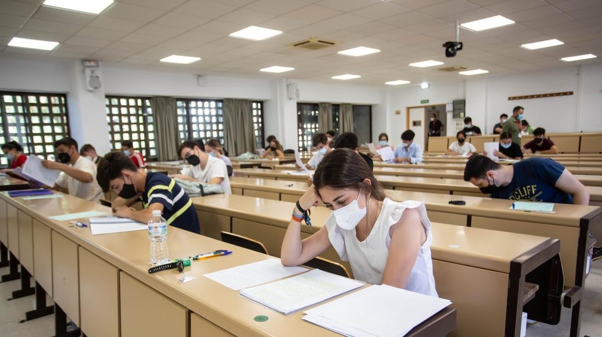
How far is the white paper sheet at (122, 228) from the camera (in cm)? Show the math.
Opposite edges: (90, 229), (147, 227)
Actual span: about 32.2 cm
Span in pixels = sqrt((147 - 90)^2 + (229 - 227)^2) = 57 px
Focal length: about 370 px
Depth = focal length * actual span / span in pixels = 370 * 32.2 / 57 = 209.0 cm
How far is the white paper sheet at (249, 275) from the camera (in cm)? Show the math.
Opposite edges: (204, 275), (306, 269)
Actual span: about 36.7 cm
Span in pixels = sqrt((306 - 204)^2 + (275 - 269)^2) = 102 px
Depth = focal length * actual span / span in pixels = 370 * 36.7 / 102 = 133.1 cm
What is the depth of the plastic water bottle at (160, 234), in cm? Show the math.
Opposite edges: (156, 209), (160, 265)
Actual span: about 24.4 cm
Span in pixels = sqrt((160 - 156)^2 + (265 - 209)^2) = 56 px
Depth = focal length * actual span / span in pixels = 370 * 24.4 / 56 = 161.2 cm
